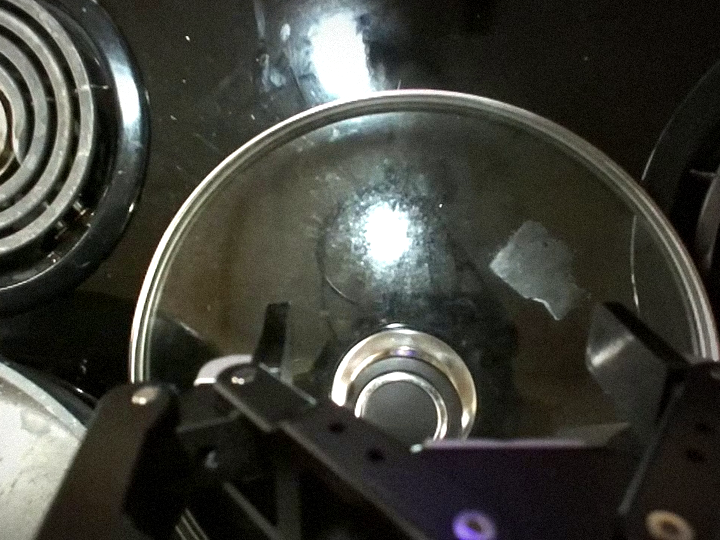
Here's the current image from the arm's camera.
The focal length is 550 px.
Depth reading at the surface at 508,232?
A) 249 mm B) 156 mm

A)

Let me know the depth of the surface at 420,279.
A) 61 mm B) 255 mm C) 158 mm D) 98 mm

B)

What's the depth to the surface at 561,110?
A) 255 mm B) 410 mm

A)

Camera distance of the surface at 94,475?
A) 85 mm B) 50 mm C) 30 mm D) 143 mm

A)

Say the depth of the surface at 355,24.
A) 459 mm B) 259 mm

B)

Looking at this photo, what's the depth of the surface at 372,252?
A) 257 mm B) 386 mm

A)

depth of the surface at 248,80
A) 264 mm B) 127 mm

A)

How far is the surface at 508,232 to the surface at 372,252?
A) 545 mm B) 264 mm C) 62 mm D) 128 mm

C)

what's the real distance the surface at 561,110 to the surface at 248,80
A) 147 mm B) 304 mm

A)

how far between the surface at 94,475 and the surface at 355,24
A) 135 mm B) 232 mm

B)

